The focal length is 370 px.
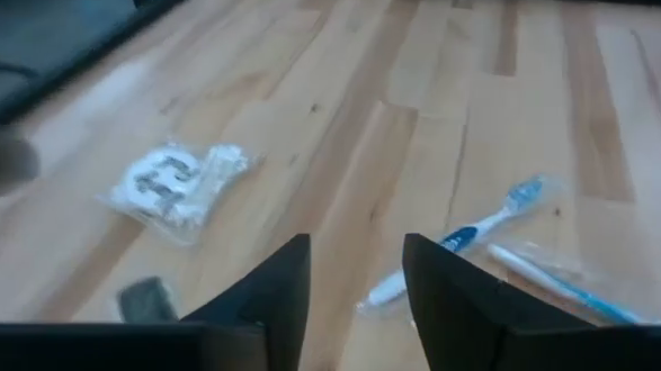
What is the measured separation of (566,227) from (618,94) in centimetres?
19.9

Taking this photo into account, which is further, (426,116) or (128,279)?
(426,116)

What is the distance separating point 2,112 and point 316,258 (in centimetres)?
38.5

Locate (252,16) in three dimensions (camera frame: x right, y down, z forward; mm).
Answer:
(-114, -249, 535)

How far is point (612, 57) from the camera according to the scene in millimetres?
413

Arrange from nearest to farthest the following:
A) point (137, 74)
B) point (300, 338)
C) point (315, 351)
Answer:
point (300, 338) < point (315, 351) < point (137, 74)

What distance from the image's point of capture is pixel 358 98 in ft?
1.266

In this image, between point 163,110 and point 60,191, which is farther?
point 163,110

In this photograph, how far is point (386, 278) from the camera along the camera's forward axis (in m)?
0.250

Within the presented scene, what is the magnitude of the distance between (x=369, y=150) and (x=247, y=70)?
19.9 centimetres

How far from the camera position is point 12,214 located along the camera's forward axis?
30.6 cm

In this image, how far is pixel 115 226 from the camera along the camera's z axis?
0.960ft

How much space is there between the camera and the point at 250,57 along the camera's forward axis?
453 millimetres

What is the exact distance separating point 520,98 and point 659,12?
29.6cm

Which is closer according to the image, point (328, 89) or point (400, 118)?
point (400, 118)

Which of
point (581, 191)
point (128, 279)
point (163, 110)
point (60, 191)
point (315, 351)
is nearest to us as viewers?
point (315, 351)

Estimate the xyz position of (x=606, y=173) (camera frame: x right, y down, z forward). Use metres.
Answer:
(0.229, -0.010, 0.300)

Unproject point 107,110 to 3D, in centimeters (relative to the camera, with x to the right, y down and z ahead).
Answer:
(-24.4, -8.2, 39.6)

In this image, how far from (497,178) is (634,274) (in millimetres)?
111

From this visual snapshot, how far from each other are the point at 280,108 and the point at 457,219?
0.210m

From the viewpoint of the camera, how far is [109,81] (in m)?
0.437

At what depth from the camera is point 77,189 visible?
0.322m

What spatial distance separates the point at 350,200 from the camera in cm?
29.6
